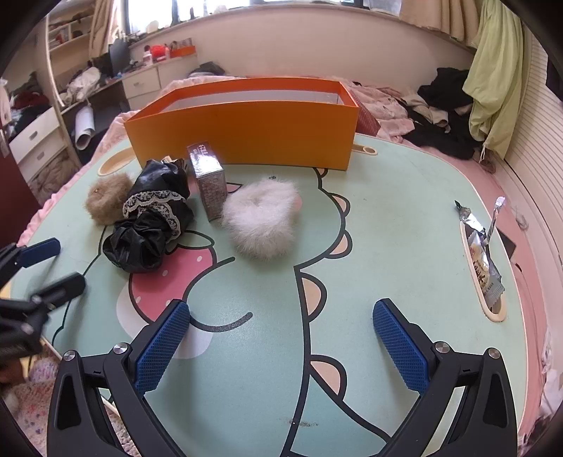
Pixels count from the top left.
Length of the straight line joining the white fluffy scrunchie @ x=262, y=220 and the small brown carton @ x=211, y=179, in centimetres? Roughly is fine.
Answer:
About 5 centimetres, straight-line.
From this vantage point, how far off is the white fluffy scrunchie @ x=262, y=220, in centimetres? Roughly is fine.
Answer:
Somewhere near 12 centimetres.
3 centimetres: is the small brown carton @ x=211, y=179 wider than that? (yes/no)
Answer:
no
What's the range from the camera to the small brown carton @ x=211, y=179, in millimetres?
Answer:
137 millimetres.
